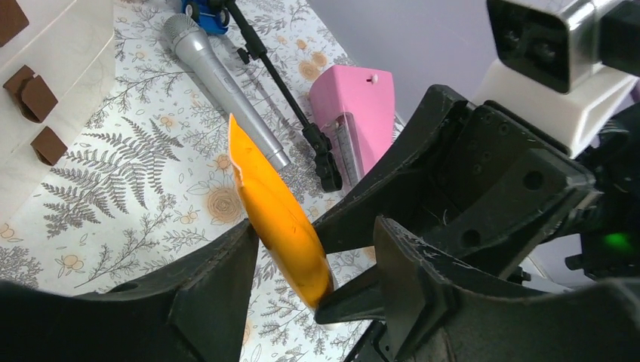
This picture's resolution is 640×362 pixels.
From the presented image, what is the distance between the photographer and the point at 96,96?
1.093 ft

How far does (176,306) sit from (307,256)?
2.98 inches

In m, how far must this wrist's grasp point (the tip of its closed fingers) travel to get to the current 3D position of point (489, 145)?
0.093

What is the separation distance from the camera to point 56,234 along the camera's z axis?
0.295m

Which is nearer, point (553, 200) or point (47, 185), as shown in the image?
point (553, 200)

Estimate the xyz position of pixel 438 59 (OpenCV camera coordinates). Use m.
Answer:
(0.214, -0.228, 0.588)

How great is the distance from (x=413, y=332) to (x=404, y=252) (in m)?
0.023

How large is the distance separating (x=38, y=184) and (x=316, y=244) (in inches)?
12.08

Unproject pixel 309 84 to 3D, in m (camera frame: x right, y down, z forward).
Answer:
(-0.019, -0.164, 0.529)

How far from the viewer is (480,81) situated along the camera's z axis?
566mm

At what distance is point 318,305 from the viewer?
0.511ft

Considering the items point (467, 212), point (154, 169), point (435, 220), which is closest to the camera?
point (467, 212)

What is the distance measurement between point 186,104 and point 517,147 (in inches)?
14.89

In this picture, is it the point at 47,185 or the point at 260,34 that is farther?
the point at 260,34

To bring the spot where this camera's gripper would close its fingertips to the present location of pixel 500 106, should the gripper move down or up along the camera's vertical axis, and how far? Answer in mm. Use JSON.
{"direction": "up", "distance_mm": 58}

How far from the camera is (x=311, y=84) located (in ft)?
1.746

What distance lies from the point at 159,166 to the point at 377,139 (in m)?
0.280

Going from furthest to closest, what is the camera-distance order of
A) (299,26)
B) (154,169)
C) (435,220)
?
(299,26)
(154,169)
(435,220)

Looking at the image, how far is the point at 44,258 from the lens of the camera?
285mm

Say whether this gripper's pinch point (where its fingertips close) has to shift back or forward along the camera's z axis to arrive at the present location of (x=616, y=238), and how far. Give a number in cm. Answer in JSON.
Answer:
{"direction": "forward", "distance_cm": 5.6}

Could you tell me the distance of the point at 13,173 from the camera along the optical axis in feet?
0.831

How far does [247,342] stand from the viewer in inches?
13.45

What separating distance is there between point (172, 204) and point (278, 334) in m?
0.186

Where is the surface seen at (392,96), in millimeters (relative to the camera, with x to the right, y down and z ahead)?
(104, -128, 472)

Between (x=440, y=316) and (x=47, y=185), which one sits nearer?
(x=440, y=316)

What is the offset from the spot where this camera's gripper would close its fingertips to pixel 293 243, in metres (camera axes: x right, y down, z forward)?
(-0.009, 0.005, -0.021)

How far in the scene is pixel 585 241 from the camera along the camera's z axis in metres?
0.222
